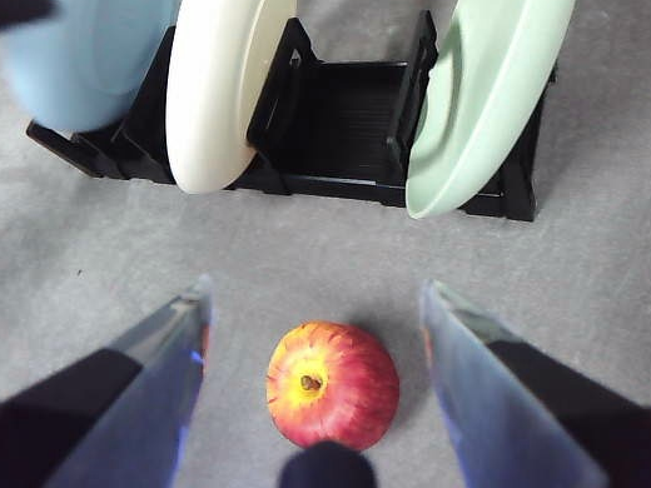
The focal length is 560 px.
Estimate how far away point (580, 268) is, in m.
0.330
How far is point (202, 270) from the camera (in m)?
0.435
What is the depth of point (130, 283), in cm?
45.7
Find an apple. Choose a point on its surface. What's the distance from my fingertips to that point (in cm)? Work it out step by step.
Where the fingertips would meet: pixel (318, 296), depth ~ 13.4 cm
Apple: pixel (332, 377), depth ~ 29.6 cm
Ahead = object depth - fingertip depth = 29.6 - 13.4 = 16.2 cm
Right of the fingertips ~ 0.7 cm
Down from the fingertips ~ 7.4 cm
Distance = sqrt(ahead**2 + right**2 + down**2) = sqrt(16.2**2 + 0.7**2 + 7.4**2) = 17.8 cm
